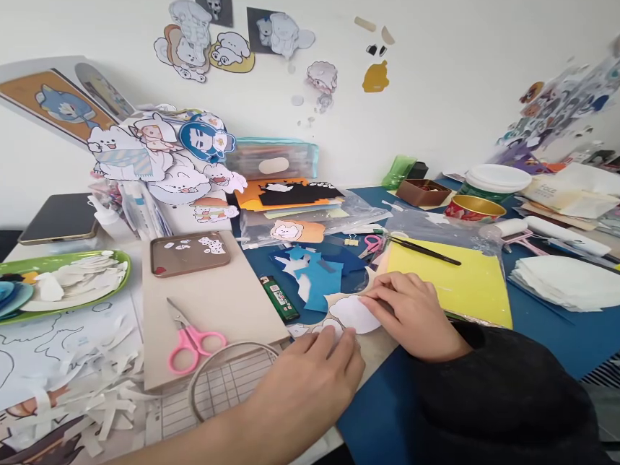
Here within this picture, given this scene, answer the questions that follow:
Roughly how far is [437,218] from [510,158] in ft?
2.73

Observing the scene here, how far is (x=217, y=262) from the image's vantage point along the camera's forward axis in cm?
32.3

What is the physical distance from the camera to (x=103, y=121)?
0.877 ft

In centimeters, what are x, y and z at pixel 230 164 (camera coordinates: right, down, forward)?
(-15.4, -17.6, 43.9)

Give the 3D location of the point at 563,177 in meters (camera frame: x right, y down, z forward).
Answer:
(0.612, -0.178, 0.584)

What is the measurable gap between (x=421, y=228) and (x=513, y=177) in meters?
0.32

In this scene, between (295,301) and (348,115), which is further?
(348,115)

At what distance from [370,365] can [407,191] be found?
56.6 cm

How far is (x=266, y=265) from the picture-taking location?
0.34 meters

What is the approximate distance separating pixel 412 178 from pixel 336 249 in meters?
0.49

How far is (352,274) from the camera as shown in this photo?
356mm

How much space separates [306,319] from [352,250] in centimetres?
18.7

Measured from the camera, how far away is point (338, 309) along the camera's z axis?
281 millimetres

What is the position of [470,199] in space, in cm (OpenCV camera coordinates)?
(39.7, -10.9, 58.8)

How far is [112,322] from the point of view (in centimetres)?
24.5

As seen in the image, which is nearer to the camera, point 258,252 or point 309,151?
point 258,252

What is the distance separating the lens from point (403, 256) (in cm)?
35.2

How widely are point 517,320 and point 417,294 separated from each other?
22.0cm

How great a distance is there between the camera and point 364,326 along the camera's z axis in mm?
275

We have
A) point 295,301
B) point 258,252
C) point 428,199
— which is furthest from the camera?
point 428,199

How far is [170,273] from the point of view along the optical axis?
0.29 m

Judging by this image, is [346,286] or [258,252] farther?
[258,252]

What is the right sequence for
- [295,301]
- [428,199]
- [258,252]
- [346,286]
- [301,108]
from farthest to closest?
[428,199], [301,108], [258,252], [346,286], [295,301]
